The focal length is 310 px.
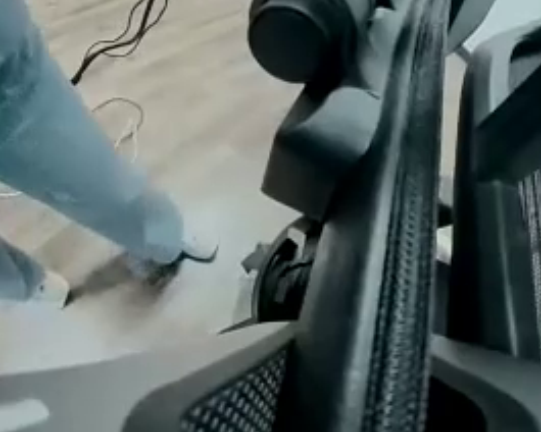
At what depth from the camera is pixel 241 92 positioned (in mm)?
1294

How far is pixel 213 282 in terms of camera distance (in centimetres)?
102.9

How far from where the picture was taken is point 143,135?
3.631 ft

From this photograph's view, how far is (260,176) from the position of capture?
1190 mm

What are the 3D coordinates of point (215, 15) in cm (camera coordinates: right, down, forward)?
(-32.7, -102.2, 142.8)

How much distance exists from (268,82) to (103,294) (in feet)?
3.539

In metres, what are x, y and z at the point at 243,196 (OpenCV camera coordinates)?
(-0.098, -0.070, 1.144)

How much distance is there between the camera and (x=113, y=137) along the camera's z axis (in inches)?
42.29

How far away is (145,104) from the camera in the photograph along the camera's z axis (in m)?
1.150

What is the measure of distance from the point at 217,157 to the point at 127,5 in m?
0.962

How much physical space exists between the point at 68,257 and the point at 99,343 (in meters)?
0.270

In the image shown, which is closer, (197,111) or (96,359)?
(96,359)

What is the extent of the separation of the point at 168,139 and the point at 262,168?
0.366 metres

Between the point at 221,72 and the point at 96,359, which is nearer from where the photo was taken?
the point at 96,359

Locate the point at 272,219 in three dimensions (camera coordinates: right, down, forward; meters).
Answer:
(0.006, 0.012, 1.155)

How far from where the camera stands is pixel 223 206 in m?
1.112

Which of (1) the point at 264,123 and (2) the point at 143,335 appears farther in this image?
(1) the point at 264,123

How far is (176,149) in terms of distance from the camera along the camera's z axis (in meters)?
1.124

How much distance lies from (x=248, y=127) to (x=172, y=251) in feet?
1.989

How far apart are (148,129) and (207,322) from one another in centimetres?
70.9

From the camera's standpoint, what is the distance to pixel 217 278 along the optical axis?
1038mm
